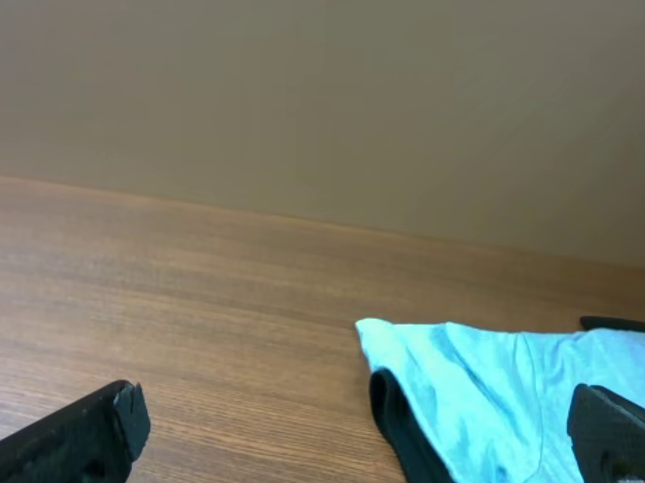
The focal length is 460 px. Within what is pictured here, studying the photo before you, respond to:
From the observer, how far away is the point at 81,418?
78 mm

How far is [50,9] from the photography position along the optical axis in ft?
1.95

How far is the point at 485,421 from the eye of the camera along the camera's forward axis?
1.052 ft

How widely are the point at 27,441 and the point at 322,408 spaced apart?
29.2cm

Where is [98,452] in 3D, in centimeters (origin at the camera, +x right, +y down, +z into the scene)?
(-3.9, 3.7, 8.3)

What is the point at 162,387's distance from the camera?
1.162 feet

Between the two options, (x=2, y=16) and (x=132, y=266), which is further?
(x=2, y=16)

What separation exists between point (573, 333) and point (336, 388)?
0.23 meters

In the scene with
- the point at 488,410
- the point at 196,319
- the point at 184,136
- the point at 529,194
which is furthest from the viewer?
the point at 184,136

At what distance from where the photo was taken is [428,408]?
32.1cm

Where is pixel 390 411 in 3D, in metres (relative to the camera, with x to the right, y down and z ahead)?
(0.048, 0.119, 0.320)

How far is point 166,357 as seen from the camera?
383 mm

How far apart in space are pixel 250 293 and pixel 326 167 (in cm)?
21.9

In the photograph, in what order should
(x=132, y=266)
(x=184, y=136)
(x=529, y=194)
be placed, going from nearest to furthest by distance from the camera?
(x=132, y=266), (x=529, y=194), (x=184, y=136)

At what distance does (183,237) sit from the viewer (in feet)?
1.90

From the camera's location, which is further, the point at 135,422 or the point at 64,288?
the point at 64,288

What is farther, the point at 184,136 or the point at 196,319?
the point at 184,136

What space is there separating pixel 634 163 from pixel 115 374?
0.59m

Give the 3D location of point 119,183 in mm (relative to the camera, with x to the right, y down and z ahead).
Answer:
(-292, -85, 689)

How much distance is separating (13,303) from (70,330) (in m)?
0.07

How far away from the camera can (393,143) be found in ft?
1.90

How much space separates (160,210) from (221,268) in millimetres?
184

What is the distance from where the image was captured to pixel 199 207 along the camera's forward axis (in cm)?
66.4
